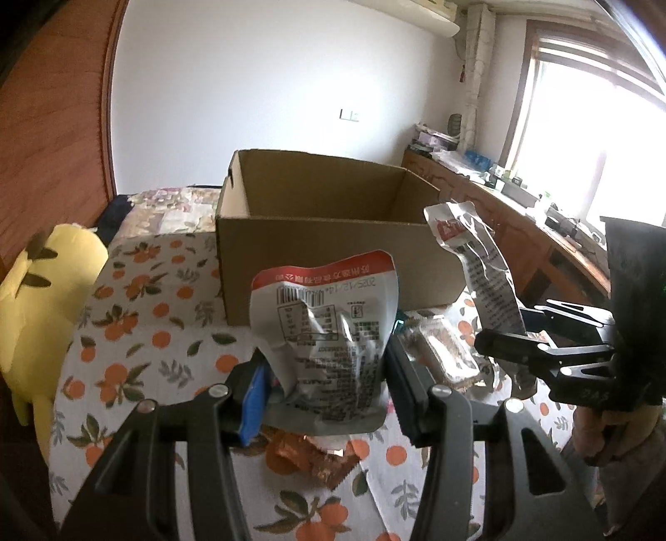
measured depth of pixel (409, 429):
7.0 centimeters
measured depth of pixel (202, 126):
144.7 centimeters
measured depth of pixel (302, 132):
173.6 centimeters
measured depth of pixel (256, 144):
168.7 centimeters
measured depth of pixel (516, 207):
123.0 centimeters
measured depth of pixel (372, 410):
10.1 centimeters
